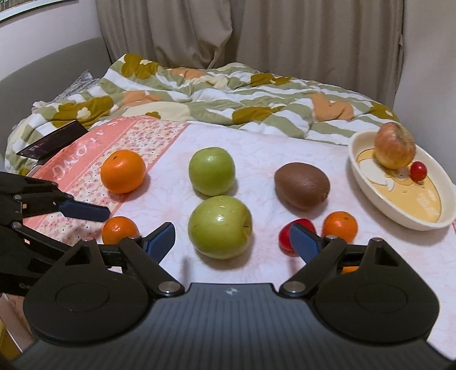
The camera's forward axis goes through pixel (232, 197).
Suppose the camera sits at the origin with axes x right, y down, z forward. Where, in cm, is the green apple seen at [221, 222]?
-0.7, 3.5, 15.7

